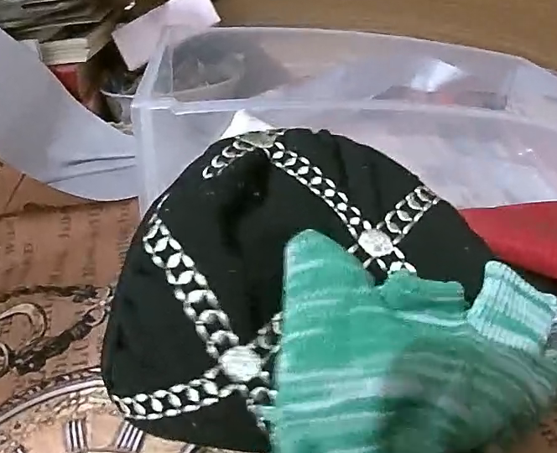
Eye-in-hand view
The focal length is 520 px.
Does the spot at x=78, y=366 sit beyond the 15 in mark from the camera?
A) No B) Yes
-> A)
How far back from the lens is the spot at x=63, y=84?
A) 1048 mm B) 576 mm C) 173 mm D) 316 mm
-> D)
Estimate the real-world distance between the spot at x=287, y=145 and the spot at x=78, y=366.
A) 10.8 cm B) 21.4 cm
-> A)
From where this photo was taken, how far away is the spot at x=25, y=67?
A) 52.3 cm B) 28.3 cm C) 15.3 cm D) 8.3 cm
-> B)
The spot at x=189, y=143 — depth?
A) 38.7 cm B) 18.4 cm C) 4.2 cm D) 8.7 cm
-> B)
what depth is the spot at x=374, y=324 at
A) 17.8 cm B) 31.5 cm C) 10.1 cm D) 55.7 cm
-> C)
